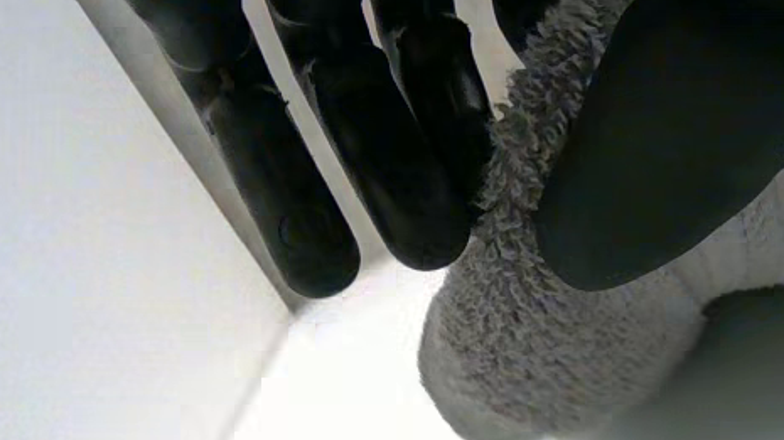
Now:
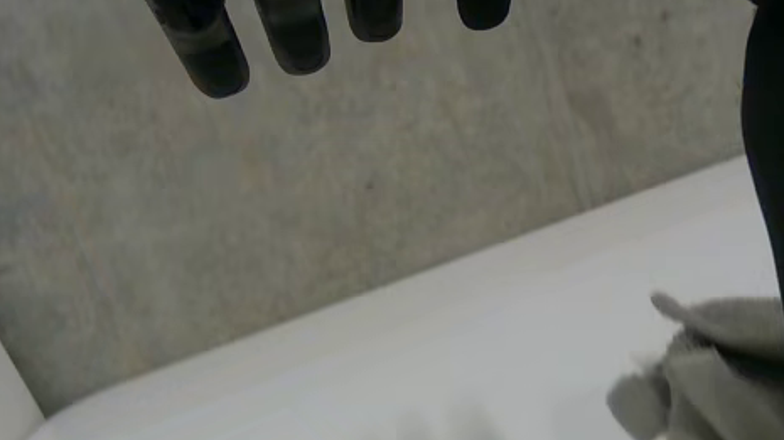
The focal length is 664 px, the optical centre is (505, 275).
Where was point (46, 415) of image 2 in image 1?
[291, 311]
